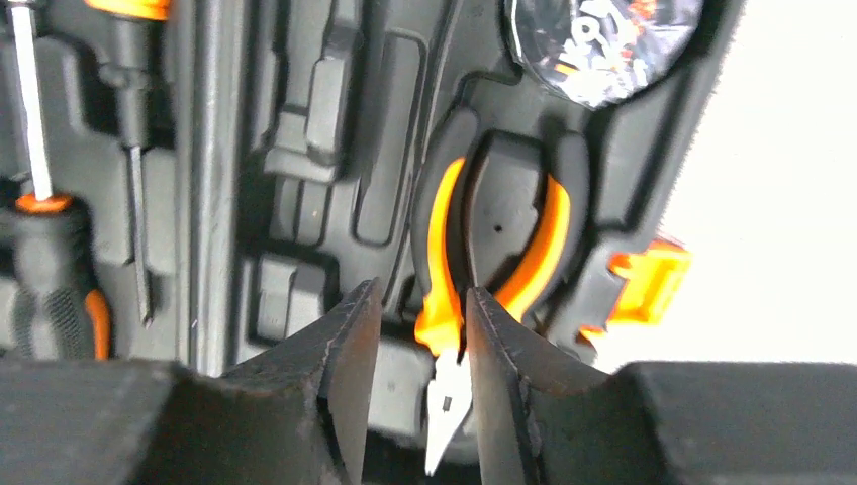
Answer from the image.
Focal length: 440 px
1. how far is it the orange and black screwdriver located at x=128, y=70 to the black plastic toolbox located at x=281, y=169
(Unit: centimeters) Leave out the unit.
5.5
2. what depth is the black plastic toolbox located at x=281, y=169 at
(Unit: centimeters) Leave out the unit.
15.8
